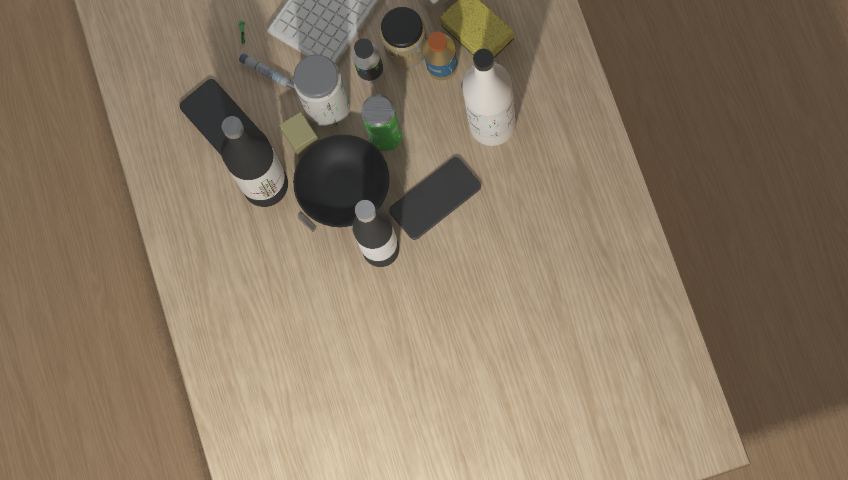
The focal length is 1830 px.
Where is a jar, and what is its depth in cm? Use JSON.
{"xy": [403, 37], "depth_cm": 292.6}
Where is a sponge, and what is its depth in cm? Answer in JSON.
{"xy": [476, 27], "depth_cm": 299.2}
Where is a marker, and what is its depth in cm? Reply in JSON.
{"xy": [266, 71], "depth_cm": 302.2}
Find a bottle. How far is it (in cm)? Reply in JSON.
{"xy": [367, 61], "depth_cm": 293.3}
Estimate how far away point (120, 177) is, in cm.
365.0
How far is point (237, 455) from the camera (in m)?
2.874
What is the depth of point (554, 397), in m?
2.858
